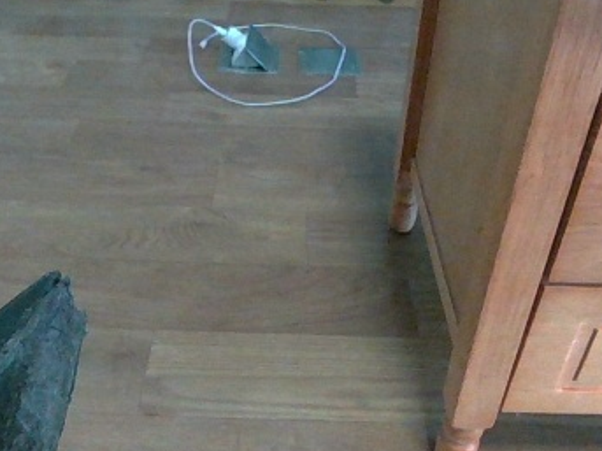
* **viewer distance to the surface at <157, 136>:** 109.6 cm
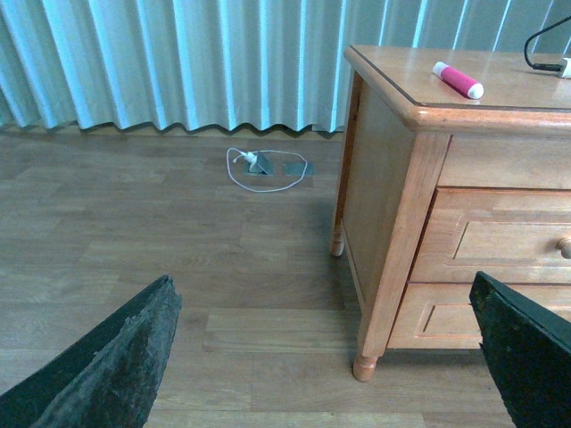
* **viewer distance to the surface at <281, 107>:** 152.8 cm
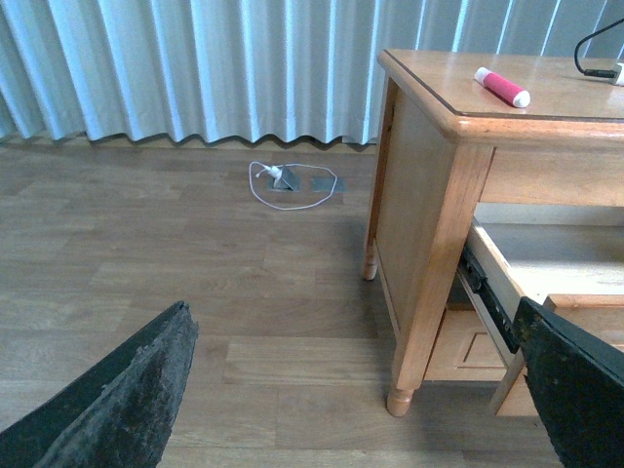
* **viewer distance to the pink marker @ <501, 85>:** 39.5 cm
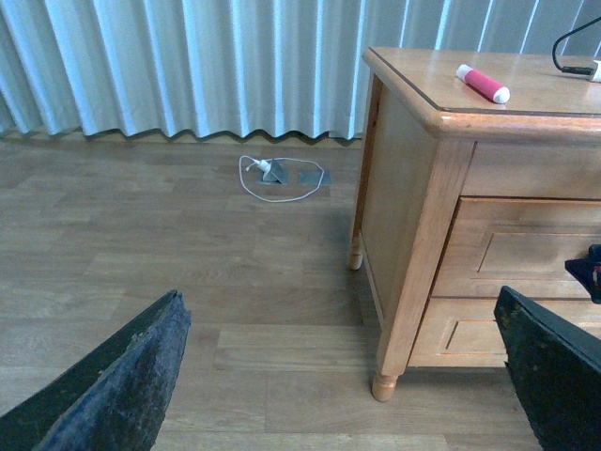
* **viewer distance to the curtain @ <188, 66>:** 139.5 cm
